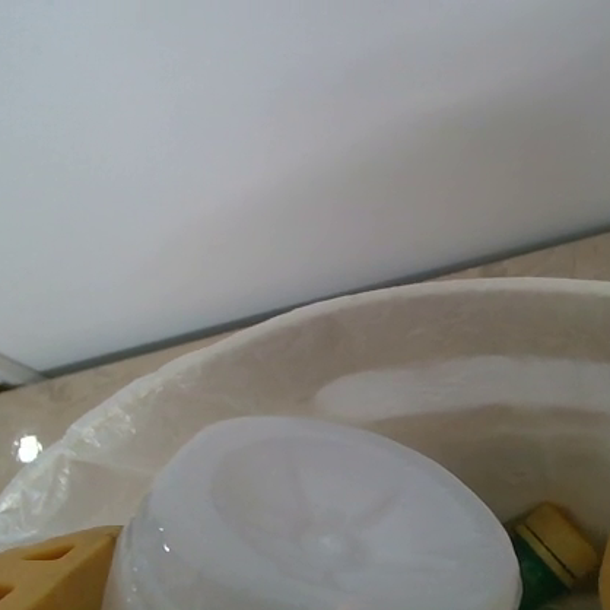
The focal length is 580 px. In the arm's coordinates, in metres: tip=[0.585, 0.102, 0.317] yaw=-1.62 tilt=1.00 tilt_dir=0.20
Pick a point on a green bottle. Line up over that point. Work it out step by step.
Green bottle: at (555, 553)
Spot straight below the gripper: (370, 554)
Offset right in the image ≈ 0.018 m
Offset up in the image ≈ 0.021 m
Image right, in the arm's axes = (cos(yaw), sin(yaw)) = (cos(-1.62), sin(-1.62)) = (-0.049, -0.999)
Image up, in the arm's axes = (-sin(yaw), cos(yaw)) = (0.999, -0.049)
Move = offset right × image right + offset up × image up = 0.018 × (-0.049, -0.999) + 0.021 × (0.999, -0.049) = (0.020, -0.019) m
Target = tip + move = (0.585, 0.102) + (0.020, -0.019) = (0.605, 0.083) m
Length of the move = √(0.020² + (-0.019)²) = 0.028 m
Lined up already (within 0.02 m)? 0.028 ≥ 0.02, so no
